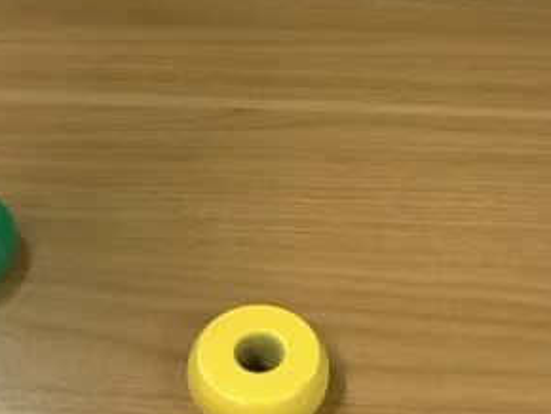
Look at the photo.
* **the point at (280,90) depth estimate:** 425mm
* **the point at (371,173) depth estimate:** 366mm
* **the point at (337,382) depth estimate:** 273mm
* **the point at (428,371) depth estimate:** 277mm
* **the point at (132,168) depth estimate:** 368mm
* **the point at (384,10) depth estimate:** 505mm
